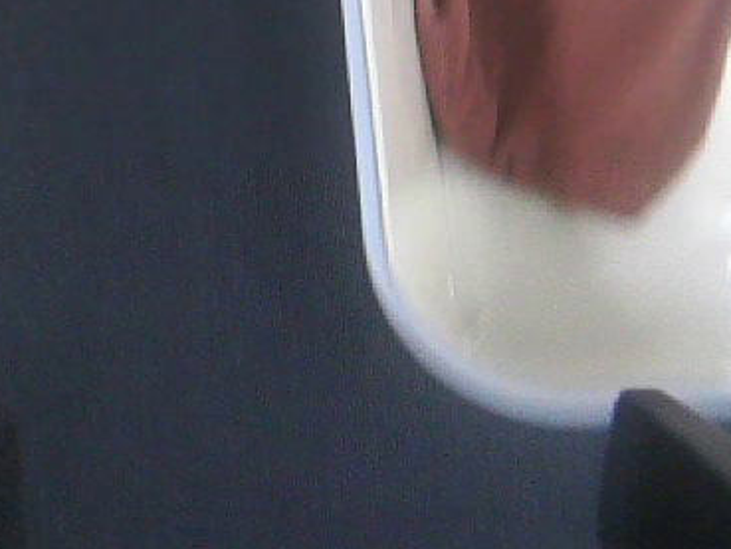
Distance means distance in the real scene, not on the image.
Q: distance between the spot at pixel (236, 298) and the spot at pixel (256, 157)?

6.7 centimetres

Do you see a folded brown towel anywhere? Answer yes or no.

yes

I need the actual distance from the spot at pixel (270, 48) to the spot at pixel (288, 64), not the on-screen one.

1.2 centimetres

